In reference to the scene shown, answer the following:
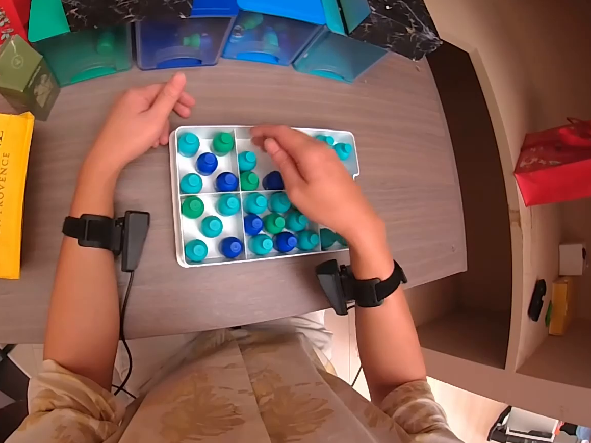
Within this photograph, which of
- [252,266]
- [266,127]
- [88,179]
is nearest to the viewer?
[88,179]

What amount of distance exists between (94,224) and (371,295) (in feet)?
1.030

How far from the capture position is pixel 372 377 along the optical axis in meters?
0.385

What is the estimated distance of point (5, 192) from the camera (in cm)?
22.1

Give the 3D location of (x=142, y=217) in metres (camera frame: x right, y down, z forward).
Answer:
(-0.169, -0.005, 0.320)

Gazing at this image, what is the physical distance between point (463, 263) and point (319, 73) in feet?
1.574

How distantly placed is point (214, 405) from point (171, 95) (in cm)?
33.0

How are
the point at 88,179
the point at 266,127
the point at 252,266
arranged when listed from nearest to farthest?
the point at 88,179, the point at 266,127, the point at 252,266

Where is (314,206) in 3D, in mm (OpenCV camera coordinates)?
(20, -15, 321)

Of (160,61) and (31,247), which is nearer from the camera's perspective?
(31,247)

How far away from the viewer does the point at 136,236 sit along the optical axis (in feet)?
1.037

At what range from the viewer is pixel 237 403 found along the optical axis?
0.890ft

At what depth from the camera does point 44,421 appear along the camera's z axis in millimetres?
159

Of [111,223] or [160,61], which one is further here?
[160,61]

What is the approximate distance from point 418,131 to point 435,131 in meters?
0.059

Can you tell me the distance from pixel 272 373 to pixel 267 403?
0.201 ft

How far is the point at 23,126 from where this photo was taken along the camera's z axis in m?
0.234

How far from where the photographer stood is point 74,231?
267mm

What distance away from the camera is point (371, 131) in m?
0.513

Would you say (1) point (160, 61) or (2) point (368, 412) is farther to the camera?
(1) point (160, 61)

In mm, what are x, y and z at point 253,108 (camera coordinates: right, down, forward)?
(-55, -163, 427)

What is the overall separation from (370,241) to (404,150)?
0.290 m

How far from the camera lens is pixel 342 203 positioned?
32.0 centimetres
